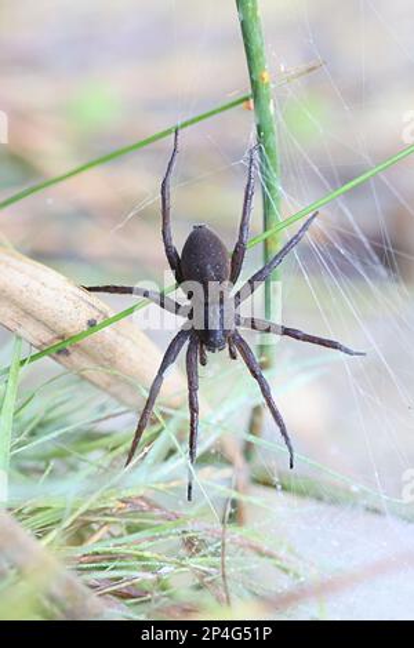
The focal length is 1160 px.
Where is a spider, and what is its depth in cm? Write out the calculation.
Location: (214, 309)
Endpoints: (175, 130), (189, 499)
Size in pixels = sqrt((189 - 175)^2 + (499 - 130)^2) = 369 px
Actual size ≈ 5.9 cm
Depth = focal length * actual size / size in pixels = 1160 * 5.9 / 369 = 18.5 cm
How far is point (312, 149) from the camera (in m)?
0.208
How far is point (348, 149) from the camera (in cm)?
21.6
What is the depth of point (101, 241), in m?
0.238
